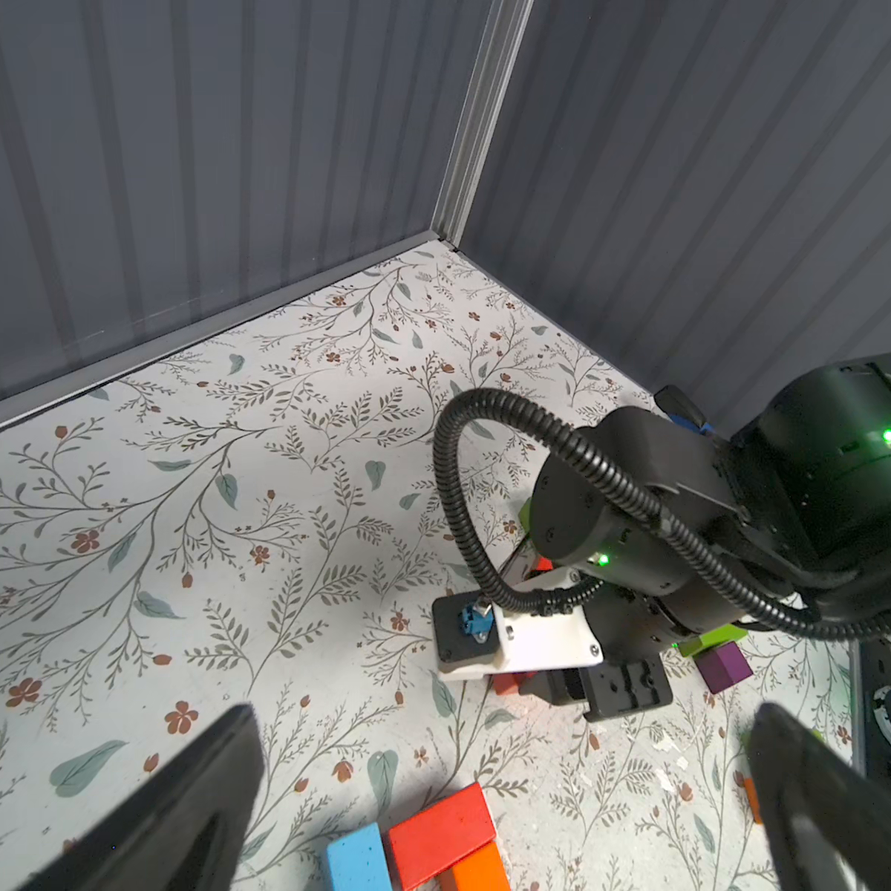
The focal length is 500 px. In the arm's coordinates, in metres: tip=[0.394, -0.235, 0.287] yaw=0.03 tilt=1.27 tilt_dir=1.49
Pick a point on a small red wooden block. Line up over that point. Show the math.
Small red wooden block: pixel (451, 830)
Spot straight below the gripper: (339, 886)
Error right in the picture ≈ 0.055 m
Error up in the picture ≈ 0.022 m
Picture right, in the arm's axes = (cos(yaw), sin(yaw)) = (cos(0.03), sin(0.03)) = (1.000, 0.030)
Picture up, in the arm's axes = (-sin(yaw), cos(yaw)) = (-0.030, 1.000)
Move = error right · picture right + error up · picture up = 0.055 · (1.000, 0.030) + 0.022 · (-0.030, 1.000) = (0.054, 0.024) m
Goal = tip + move = (0.394, -0.235) + (0.054, 0.024) = (0.448, -0.211) m
Distance to move = √(0.054² + 0.024²) = 0.059 m
Already lined up (within 0.02 m)? 0.059 ≥ 0.02, so no
